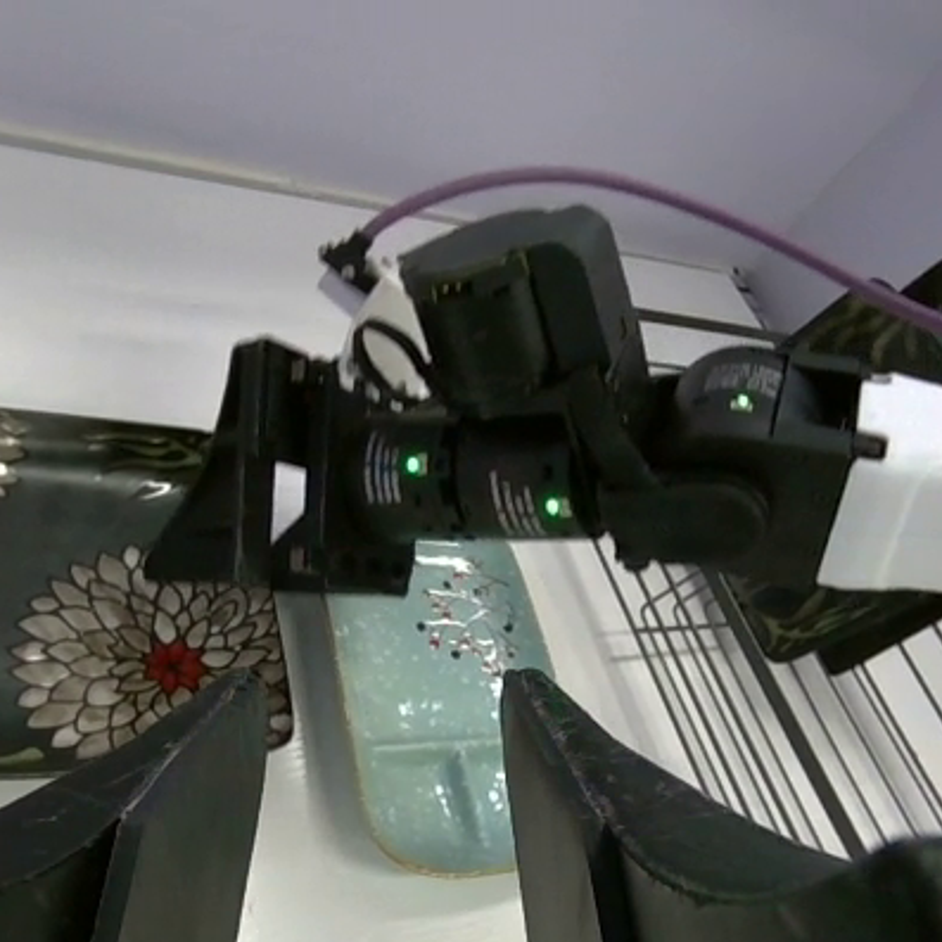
Input: Do you have the mint plate in sight?
Output: yes
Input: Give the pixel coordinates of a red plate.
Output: red plate not visible
